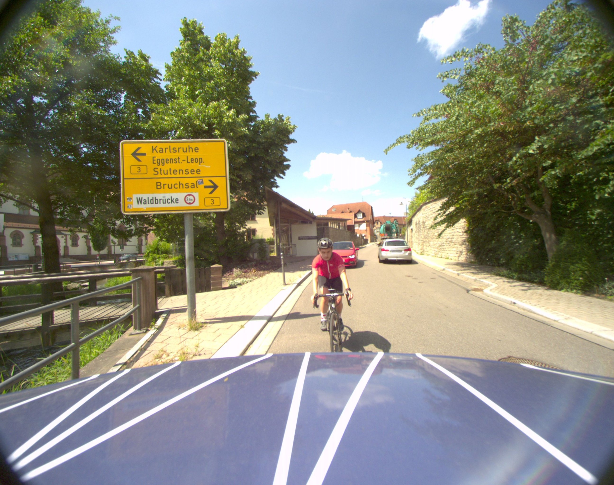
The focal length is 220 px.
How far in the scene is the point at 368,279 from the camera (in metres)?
8.83

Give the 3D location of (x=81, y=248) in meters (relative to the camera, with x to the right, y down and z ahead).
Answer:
(-49.05, 0.72, 46.65)

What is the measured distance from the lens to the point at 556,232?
692 cm

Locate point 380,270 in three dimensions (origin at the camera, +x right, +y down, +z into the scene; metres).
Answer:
(3.66, 1.30, 10.91)

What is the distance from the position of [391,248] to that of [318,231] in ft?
40.0

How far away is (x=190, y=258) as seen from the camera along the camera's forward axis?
14256 millimetres

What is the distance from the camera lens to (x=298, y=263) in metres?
14.2

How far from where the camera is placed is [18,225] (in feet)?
123

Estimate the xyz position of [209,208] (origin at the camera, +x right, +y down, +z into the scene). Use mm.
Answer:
(-1658, -609, 3643)

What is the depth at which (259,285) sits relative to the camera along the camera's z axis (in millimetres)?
7649

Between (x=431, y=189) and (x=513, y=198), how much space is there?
2.88 m

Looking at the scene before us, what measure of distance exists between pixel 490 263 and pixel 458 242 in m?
2.68

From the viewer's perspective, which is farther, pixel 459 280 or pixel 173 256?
pixel 173 256

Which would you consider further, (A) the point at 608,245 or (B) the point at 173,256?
(B) the point at 173,256

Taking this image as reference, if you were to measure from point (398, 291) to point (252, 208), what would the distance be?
13020 millimetres

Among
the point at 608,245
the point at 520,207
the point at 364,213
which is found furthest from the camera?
the point at 364,213

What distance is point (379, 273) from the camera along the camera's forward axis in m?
10.2

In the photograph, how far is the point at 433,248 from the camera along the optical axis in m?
15.1

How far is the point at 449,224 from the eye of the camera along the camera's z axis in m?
9.14

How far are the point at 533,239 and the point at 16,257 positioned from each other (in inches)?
2526

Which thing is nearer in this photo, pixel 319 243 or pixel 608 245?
pixel 608 245

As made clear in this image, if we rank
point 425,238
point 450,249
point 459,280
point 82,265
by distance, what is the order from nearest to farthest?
1. point 459,280
2. point 450,249
3. point 425,238
4. point 82,265

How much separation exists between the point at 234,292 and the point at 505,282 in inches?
352
